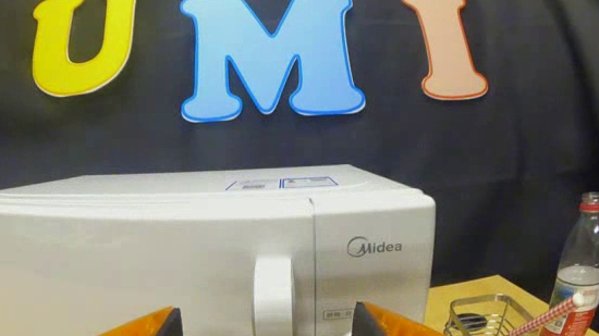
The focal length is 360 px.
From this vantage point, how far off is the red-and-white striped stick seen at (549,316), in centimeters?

21.6 cm or so.

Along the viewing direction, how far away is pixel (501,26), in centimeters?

Somewhere near 67.1 cm.

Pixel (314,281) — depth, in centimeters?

Looks like 18.8 cm.

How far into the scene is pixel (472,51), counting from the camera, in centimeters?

It's roughly 66.9 cm from the lens.

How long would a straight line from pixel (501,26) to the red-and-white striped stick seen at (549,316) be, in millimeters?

roughly 734 mm

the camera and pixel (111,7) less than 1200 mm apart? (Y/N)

Y

